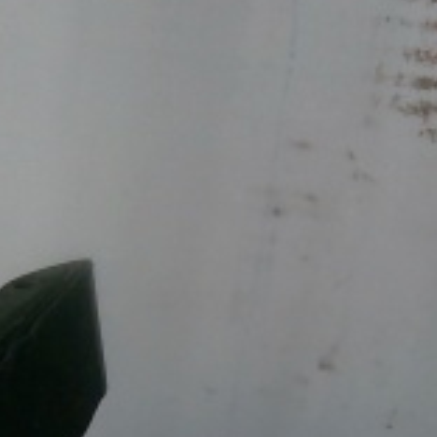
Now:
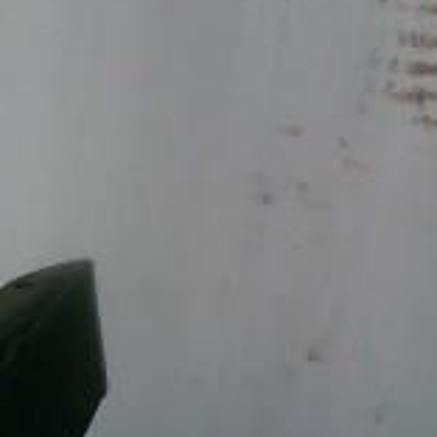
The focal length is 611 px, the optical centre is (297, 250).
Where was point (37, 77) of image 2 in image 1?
[54, 96]
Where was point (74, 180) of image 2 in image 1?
[90, 196]
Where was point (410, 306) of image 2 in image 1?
[419, 314]
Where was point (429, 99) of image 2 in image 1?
[434, 112]
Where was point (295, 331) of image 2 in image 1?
[307, 340]
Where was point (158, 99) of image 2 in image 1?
[171, 116]
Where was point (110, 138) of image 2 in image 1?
[125, 155]
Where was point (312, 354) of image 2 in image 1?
[324, 362]
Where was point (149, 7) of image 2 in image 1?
[162, 28]
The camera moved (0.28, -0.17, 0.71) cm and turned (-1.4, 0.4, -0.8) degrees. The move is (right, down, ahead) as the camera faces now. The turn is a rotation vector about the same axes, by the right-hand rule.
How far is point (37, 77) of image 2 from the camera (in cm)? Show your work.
Match in image 1: (54, 96)
Lens distortion: small
Corrected for the turn = (54, 96) rotated by (1.4, -0.4, 0.8) degrees = (50, 76)
Shift in x = 50 - 37 = 13 px
Pixels from centre = 50 - 297 = -247 px
Depth = (focal length * move right - pixels from centre * move ahead) / shift = (611 * 0.28 - (-247) * 0.71) / 13 = (171.08 - (-175.37)) / 13 = 346.45 / 13 = 26.6 cm
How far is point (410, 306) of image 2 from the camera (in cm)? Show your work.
Match in image 1: (419, 314)
Lens distortion: small
Corrected for the turn = (419, 314) rotated by (1.4, -0.4, 0.8) degrees = (413, 301)
Shift in y = 301 - 306 = -5 px, too small to triangulate
Depth by eye ≈ 27.2 cm
